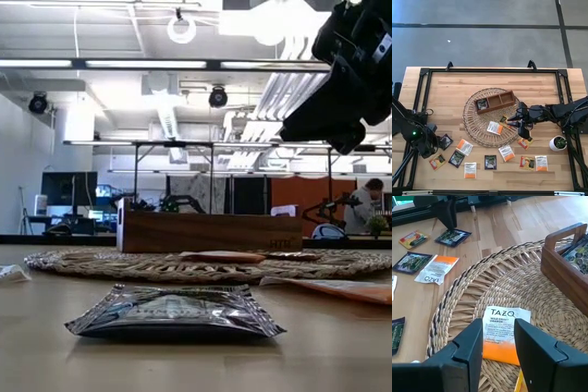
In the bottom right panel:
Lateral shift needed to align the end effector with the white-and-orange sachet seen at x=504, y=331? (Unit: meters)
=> Right by 0.015 m
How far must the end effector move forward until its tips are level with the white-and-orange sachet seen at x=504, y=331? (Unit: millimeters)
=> 108 mm
